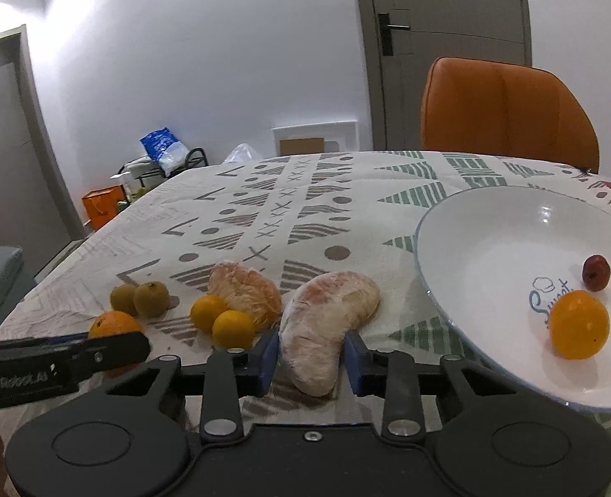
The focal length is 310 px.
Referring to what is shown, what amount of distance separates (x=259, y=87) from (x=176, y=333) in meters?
1.650

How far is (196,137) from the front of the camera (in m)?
1.779

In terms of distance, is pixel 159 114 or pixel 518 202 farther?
pixel 159 114

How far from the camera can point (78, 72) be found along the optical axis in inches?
63.16

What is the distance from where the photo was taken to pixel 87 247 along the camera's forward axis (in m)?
0.335

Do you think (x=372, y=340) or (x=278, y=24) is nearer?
(x=372, y=340)

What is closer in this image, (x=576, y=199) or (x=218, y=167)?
(x=576, y=199)

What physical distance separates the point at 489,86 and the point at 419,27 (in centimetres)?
95.7

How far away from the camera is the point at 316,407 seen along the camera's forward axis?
139 mm

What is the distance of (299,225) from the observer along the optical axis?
10.61 inches

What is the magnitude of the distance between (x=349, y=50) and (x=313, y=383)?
5.296ft

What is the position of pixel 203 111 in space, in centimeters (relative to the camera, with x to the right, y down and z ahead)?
(-61.1, -82.0, 167.8)

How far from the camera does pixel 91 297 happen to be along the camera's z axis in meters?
0.240

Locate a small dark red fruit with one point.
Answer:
(595, 272)

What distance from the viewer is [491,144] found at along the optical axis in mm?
582

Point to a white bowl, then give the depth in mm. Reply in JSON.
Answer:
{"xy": [471, 236], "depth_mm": 205}

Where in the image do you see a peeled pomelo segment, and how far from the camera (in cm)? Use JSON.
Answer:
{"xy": [329, 321], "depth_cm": 14.1}

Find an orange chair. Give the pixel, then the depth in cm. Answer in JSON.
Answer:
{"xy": [509, 110], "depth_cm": 56.1}

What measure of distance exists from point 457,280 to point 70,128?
2.847 metres

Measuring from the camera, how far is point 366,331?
170mm

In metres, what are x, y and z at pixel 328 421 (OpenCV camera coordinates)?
(0.010, 0.081, 0.131)
